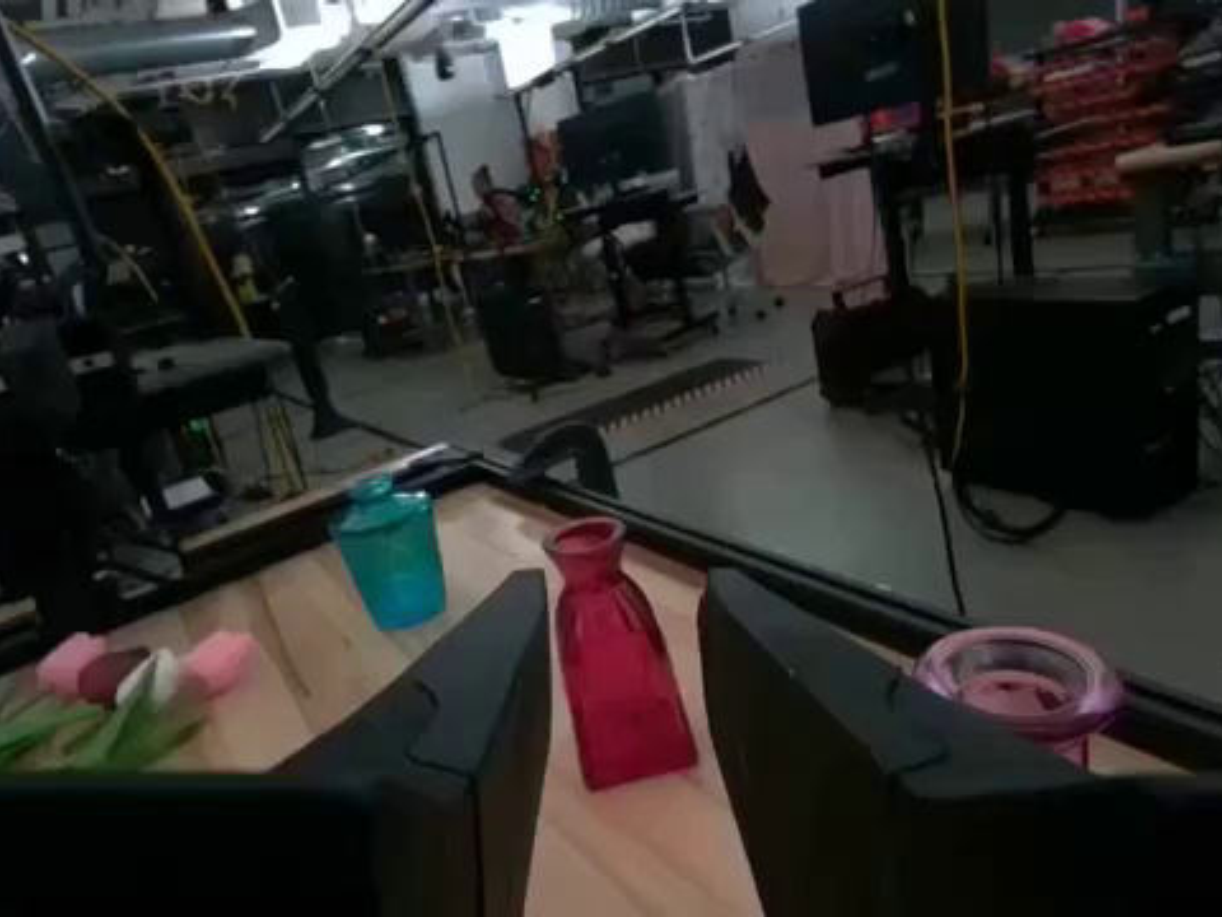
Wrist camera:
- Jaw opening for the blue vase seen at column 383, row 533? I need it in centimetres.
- 6.2 cm
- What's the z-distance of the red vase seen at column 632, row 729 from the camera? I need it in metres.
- 0.356 m
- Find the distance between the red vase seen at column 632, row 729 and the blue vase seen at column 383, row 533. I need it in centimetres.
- 24.2 cm
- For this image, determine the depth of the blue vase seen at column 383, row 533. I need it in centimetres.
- 53.8 cm
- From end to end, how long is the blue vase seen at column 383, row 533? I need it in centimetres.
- 10.1 cm
